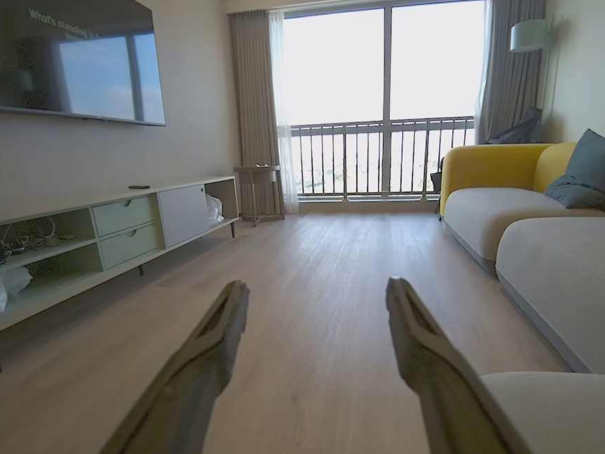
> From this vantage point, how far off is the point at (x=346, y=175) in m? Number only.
3.57
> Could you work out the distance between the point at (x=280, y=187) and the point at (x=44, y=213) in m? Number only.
2.26
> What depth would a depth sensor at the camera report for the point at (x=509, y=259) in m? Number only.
1.34
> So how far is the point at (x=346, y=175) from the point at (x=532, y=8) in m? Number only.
2.07
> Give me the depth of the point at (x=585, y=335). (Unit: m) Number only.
0.82
